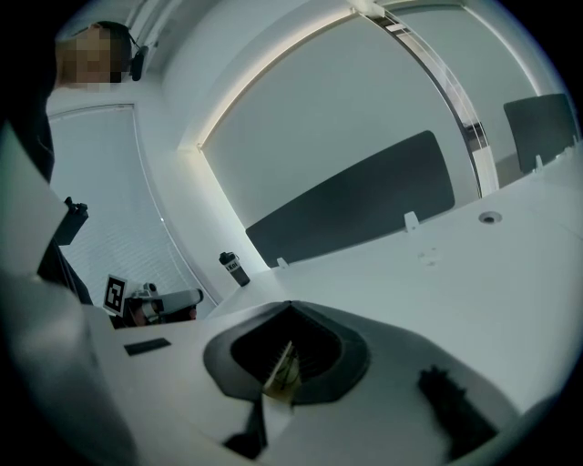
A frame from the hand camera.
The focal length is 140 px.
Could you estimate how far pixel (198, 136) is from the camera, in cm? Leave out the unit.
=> 70.7
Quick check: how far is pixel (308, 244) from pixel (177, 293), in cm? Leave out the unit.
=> 44.3
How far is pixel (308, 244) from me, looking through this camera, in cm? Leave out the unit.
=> 53.7
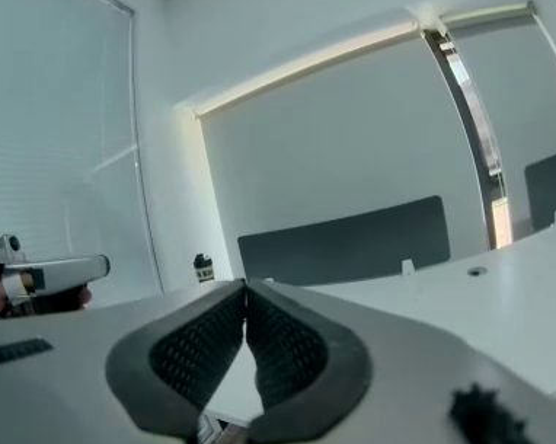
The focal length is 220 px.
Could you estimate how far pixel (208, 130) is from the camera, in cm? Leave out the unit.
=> 111.3
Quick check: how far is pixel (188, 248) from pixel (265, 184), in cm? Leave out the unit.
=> 48.2
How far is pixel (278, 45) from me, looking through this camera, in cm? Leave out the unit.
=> 78.6
